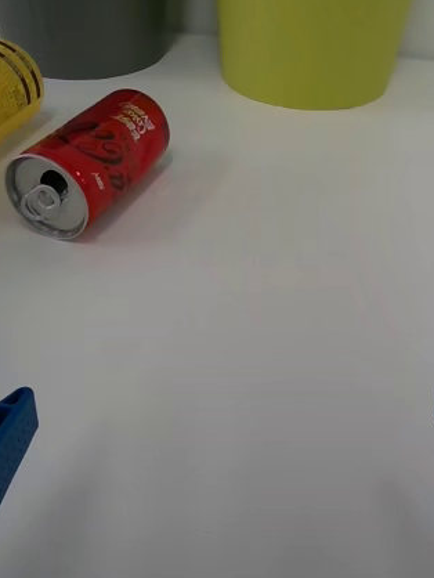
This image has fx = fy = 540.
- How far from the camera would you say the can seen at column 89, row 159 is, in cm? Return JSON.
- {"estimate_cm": 28.8}
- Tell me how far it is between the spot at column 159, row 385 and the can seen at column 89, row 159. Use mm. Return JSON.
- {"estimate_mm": 129}
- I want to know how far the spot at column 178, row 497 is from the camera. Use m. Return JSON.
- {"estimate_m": 0.201}
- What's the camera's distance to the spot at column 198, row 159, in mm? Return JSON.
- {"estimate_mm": 382}
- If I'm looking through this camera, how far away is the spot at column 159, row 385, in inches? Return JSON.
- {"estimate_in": 9.3}
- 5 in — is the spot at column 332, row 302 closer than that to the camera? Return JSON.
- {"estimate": false}
